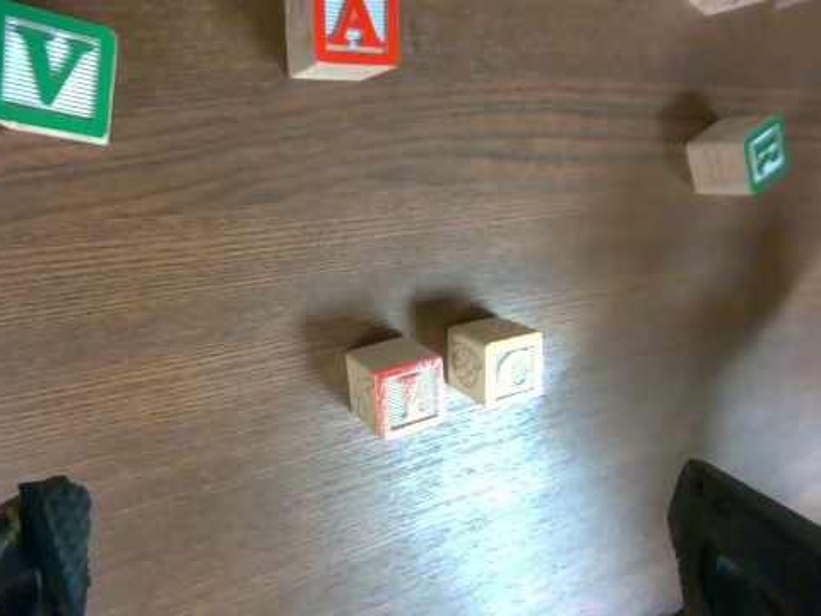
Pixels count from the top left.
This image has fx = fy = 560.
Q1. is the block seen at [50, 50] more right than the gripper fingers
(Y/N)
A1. N

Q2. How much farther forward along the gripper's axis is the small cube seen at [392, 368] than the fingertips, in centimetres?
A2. ~11.1 centimetres

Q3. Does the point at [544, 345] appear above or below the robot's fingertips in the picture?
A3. Above

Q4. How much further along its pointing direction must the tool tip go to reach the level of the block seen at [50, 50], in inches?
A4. ~3.7 inches

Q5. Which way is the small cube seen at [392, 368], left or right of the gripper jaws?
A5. Right

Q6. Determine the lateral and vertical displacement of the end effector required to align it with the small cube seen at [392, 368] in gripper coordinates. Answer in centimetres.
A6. 1.2 centimetres right; 4.3 centimetres down

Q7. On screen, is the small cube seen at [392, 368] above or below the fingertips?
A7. Above

